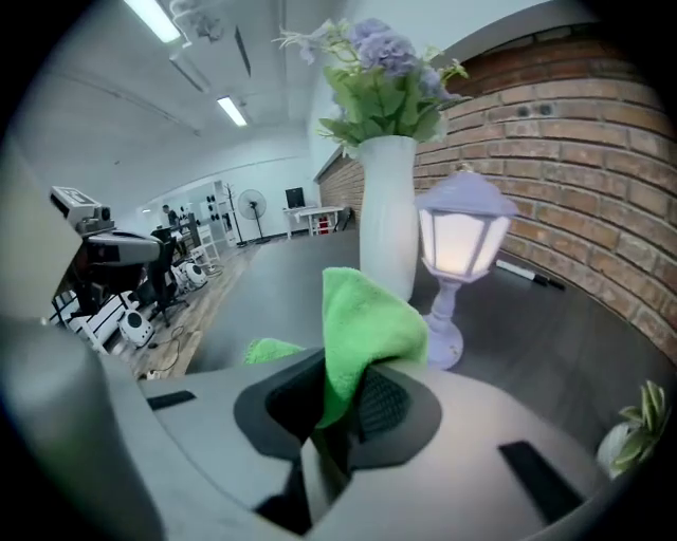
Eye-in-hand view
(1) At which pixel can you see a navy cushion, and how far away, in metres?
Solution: No navy cushion visible
